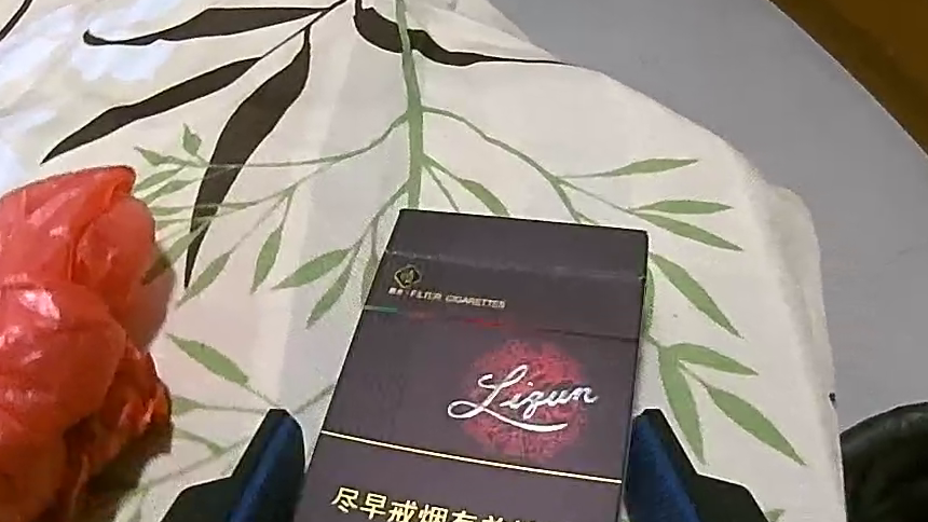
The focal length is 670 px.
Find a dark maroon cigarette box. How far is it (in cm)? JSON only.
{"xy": [463, 485], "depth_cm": 10.5}
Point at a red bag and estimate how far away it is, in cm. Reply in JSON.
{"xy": [37, 393], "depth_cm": 10.5}
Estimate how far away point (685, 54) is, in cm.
127.9
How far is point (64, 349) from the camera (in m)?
0.11
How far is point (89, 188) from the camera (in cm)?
13.9
